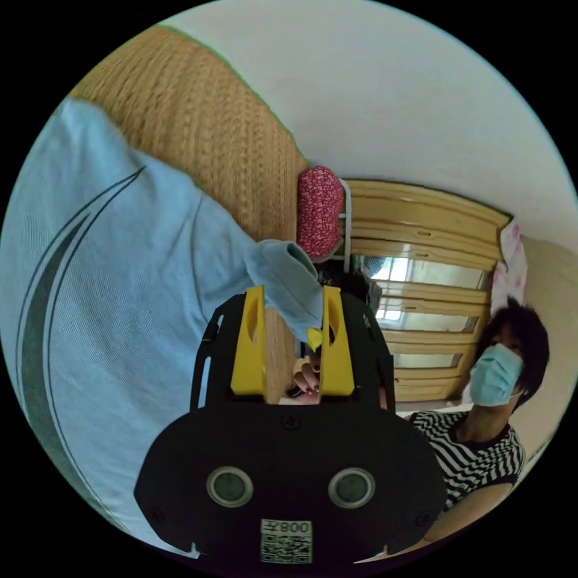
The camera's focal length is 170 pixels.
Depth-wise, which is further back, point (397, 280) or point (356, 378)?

point (397, 280)

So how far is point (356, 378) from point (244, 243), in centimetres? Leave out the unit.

26.2

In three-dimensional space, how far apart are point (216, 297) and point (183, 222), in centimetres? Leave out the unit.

10.7

